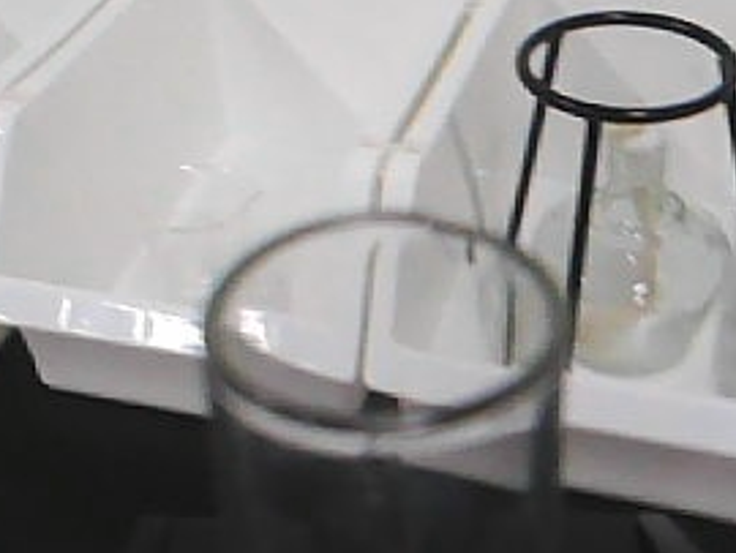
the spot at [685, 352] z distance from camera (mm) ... 547
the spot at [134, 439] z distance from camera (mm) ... 529
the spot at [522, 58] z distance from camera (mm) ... 501
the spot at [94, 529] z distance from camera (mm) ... 492
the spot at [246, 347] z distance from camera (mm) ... 95
